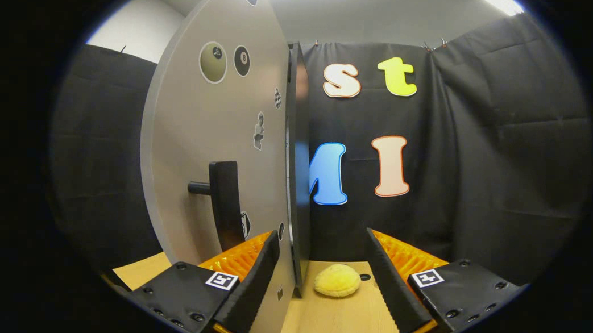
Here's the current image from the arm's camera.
Prompt: Looking at this photo, what's the depth of the spot at pixel (445, 101), in centimetres? Use a full sentence.
Response: The spot at pixel (445, 101) lies at roughly 62.1 cm from the camera.

Prompt: In this picture, how far from the camera is the spot at pixel (468, 85), in centimetres? Use a full sentence.
Response: The spot at pixel (468, 85) has a depth from the camera of 47.0 cm.

Prompt: Compute the depth of the spot at pixel (439, 216) in camera coordinates. Report lengths in centimetres. Use a full sentence.
Response: From the lens, the spot at pixel (439, 216) is about 63.7 cm away.

